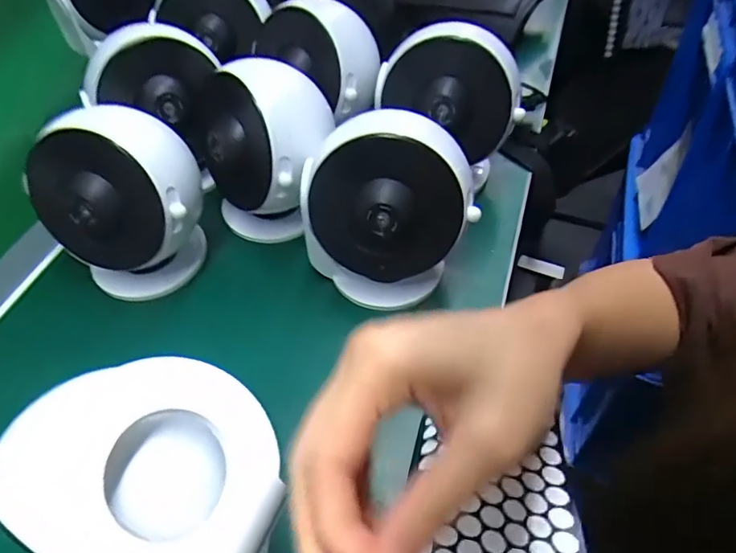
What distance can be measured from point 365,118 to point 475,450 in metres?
0.25

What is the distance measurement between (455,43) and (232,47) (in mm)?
207

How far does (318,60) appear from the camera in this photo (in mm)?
414

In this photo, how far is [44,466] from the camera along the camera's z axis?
211 millimetres

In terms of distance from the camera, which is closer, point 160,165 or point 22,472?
point 22,472

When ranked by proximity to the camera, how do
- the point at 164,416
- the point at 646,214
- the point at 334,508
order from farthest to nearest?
the point at 646,214, the point at 164,416, the point at 334,508

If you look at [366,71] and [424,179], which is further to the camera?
[366,71]

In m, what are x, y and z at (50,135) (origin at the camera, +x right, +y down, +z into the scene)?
(-0.193, -0.086, 0.323)

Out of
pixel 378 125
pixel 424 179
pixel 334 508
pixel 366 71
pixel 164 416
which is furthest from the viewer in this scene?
pixel 366 71

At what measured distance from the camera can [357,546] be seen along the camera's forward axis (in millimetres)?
150

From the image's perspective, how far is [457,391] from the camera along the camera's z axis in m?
0.16

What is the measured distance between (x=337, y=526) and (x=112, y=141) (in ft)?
0.87

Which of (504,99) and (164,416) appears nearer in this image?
(164,416)

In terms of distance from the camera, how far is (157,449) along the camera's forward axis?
199 mm

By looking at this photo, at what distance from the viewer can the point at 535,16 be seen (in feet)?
2.13

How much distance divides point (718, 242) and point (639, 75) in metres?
0.78

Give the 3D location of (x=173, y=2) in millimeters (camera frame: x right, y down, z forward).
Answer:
(-169, -238, 460)

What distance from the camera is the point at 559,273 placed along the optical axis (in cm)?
60.3

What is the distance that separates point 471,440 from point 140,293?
1.023 feet

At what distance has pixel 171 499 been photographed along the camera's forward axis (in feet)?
0.65

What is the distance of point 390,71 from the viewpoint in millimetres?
385

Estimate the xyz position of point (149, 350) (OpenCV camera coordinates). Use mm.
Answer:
(-163, 55, 394)

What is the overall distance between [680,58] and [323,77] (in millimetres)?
527
